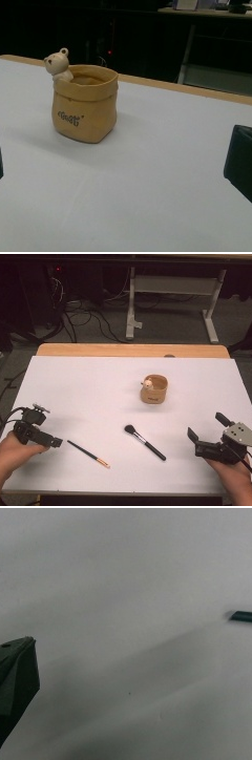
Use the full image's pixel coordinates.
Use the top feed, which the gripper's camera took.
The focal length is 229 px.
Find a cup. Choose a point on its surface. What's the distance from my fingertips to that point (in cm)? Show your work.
Where the fingertips would meet: at (112, 139), depth ≈ 11.2 cm
Cup: at (85, 105), depth ≈ 25.3 cm
Ahead = object depth − fingertip depth = 25.3 − 11.2 = 14.1 cm
Right of the fingertips ≈ -1.8 cm
Down from the fingertips ≈ -2.9 cm
Total distance = √(ahead² + right² + down²) = √(14.1² + (-1.8)² + (-2.9)²) = 14.5 cm
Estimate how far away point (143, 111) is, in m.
0.356
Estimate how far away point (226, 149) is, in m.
0.274
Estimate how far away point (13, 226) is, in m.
0.187
